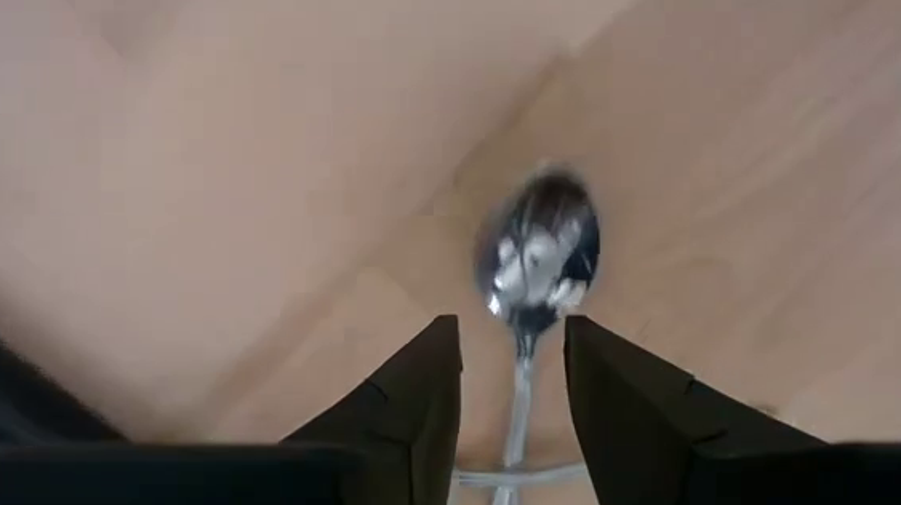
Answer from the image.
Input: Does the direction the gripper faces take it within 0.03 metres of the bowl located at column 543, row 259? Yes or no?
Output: yes
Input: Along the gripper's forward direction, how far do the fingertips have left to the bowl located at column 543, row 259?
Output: 3.9 centimetres
